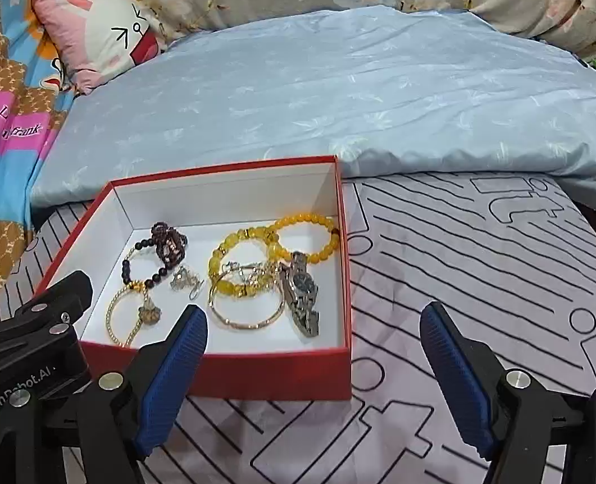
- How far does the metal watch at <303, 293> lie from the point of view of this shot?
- Looks like 254 mm.
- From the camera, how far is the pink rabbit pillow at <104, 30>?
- The depth is 696 mm.
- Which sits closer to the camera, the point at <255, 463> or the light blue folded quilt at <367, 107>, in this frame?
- The point at <255, 463> is closer.
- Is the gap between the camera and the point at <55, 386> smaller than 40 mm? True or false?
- false
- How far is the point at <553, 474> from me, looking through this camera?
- 130 mm, roughly.
